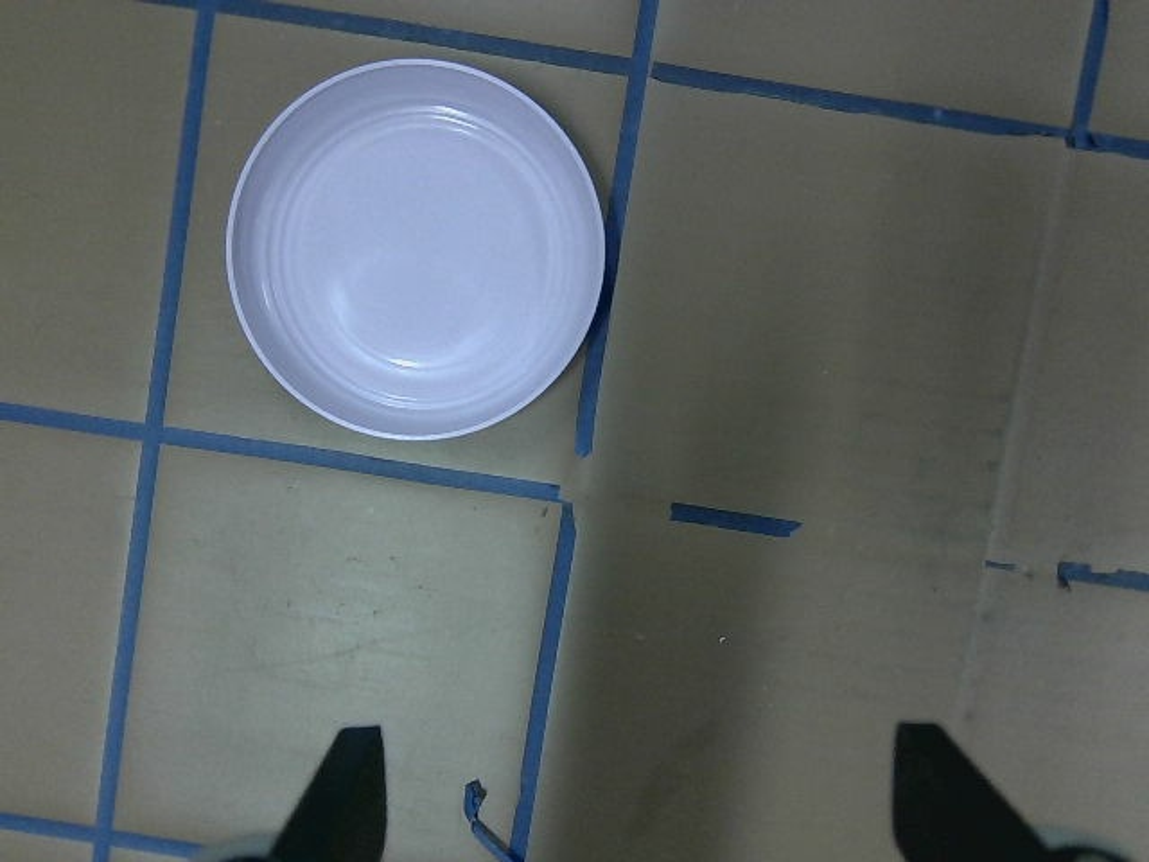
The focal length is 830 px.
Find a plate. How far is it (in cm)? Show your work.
Pixel: (417, 216)
Edge pixels: (415, 60), (415, 439)
Size in pixels = 439 - 60 = 379 px
Physical size ≈ 19.9 cm
Depth = focal length · physical size / size in pixels = 830 · 19.9 / 379 = 43.6 cm
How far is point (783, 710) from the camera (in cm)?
48.2
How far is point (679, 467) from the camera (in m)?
0.473
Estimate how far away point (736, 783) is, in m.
0.485
